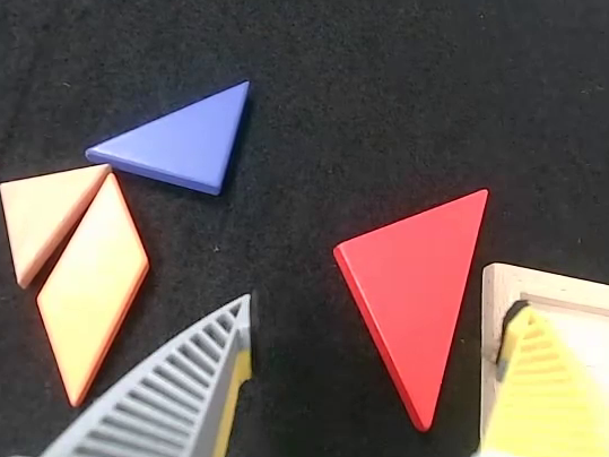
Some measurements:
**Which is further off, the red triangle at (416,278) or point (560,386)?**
The red triangle at (416,278).

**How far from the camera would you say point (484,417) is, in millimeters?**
Somewhere near 180 mm.

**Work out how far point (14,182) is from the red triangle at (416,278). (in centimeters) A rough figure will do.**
~14 cm

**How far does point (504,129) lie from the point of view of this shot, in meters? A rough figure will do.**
That's 0.23 m.

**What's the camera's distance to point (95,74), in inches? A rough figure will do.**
8 in.

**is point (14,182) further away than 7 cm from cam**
yes

